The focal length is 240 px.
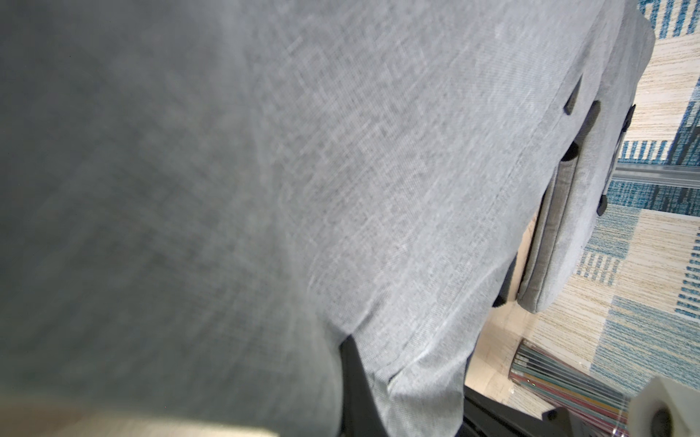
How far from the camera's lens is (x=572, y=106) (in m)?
0.176

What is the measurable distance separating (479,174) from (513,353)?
53.4 cm

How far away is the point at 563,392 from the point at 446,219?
0.561 m

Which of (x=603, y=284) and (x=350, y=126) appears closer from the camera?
(x=350, y=126)

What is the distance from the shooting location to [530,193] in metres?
0.163

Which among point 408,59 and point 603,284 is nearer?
point 408,59

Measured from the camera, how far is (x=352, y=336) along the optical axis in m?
0.091

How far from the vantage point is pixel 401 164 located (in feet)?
0.259

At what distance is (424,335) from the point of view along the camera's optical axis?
0.405 ft

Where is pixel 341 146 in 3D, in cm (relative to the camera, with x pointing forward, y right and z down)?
(6.6, 0.0, -1.7)

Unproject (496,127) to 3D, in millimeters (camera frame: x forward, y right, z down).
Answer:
(110, 70, -37)

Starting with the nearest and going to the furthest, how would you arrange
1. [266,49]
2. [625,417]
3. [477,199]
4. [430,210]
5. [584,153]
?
[266,49], [430,210], [477,199], [584,153], [625,417]

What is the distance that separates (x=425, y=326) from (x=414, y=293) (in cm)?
2.6

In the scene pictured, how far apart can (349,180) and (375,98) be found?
0.072ft

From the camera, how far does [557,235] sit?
13.11 inches

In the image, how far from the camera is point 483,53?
0.087m

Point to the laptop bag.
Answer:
(265,188)

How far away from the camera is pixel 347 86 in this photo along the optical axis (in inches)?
2.44
